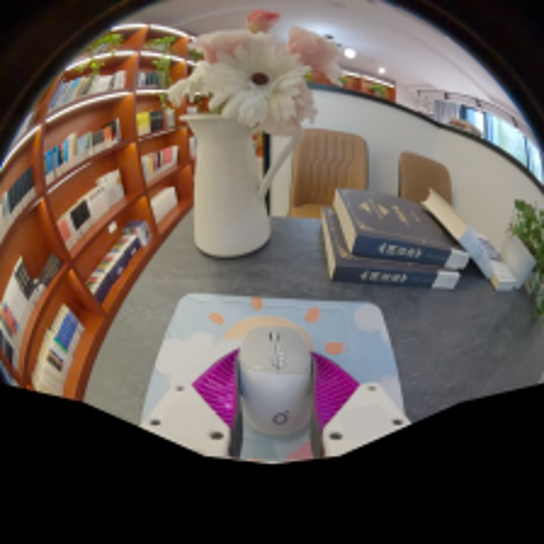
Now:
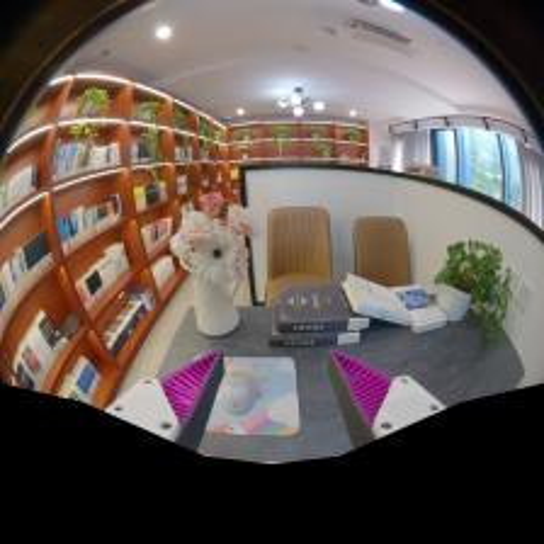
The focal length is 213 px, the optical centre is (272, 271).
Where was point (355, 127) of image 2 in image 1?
[383, 84]
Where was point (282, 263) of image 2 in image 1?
[309, 190]
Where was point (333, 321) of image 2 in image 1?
[434, 248]
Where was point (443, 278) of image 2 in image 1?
[516, 231]
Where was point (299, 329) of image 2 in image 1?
[388, 251]
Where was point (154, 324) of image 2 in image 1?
[148, 261]
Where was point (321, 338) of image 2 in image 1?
[415, 273]
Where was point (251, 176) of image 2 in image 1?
hidden
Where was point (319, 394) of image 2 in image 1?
[428, 376]
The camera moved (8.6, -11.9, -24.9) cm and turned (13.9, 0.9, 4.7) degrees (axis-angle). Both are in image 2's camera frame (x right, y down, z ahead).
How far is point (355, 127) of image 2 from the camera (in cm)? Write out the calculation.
Match in image 1: (383, 84)
Lens distortion: too large to triangulate
Depth by eye ≈ 352.5 cm
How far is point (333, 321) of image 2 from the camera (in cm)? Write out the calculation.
Match in image 1: (434, 248)
Lens distortion: too large to triangulate
Depth by eye ≈ 50.3 cm
